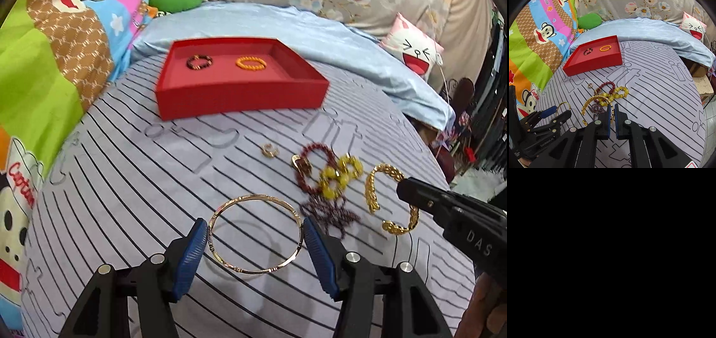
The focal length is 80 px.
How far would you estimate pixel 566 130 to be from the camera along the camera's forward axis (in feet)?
0.564

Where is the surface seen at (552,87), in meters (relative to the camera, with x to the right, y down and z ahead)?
(-0.283, 0.000, 0.302)

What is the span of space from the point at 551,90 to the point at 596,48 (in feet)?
1.080

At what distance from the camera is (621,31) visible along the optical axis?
1.538ft

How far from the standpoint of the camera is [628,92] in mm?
203

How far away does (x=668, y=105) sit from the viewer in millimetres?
157

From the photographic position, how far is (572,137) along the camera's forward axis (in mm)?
55

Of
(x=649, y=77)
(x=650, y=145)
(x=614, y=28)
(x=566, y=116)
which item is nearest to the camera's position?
(x=650, y=145)

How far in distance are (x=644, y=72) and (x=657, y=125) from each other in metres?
0.159

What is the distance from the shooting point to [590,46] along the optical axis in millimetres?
434

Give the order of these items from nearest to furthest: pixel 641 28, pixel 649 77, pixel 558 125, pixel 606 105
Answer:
1. pixel 558 125
2. pixel 606 105
3. pixel 649 77
4. pixel 641 28

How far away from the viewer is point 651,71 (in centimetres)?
23.4

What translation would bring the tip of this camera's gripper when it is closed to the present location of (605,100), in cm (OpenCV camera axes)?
(-2.0, -0.1, 7.1)

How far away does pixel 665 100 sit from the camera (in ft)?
0.551

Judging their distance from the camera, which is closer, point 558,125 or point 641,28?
point 558,125

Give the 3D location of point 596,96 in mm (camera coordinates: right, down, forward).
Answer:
(-30, 18, 149)

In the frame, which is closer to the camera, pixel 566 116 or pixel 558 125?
pixel 558 125

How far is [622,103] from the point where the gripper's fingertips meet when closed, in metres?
0.067

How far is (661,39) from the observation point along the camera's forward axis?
0.340m

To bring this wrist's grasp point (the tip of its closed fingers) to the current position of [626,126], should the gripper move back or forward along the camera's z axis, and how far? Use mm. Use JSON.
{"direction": "back", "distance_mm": 56}

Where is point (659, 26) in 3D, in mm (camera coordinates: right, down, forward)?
(478, -623, 533)

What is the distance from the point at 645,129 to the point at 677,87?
0.189m

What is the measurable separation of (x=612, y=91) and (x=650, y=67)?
5.92 inches

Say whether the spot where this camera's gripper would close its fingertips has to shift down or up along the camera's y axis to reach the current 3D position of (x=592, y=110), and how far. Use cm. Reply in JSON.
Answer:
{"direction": "down", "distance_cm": 2.4}

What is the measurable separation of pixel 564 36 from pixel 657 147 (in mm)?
732

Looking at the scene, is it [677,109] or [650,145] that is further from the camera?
[677,109]

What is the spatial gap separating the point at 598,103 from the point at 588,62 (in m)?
0.150
